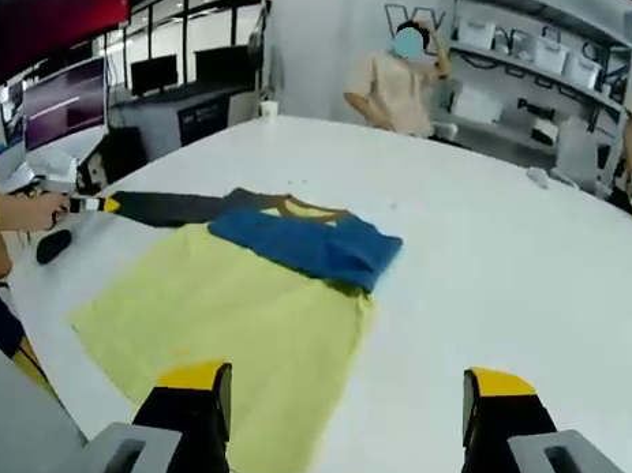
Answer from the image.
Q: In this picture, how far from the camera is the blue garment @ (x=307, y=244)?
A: 443 mm
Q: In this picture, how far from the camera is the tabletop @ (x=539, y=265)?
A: 418 mm
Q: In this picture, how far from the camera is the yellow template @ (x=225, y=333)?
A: 311 mm
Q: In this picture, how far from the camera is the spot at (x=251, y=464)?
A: 192 mm
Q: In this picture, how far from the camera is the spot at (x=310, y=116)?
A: 2628 mm
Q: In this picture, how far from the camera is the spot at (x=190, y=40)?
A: 3254 mm
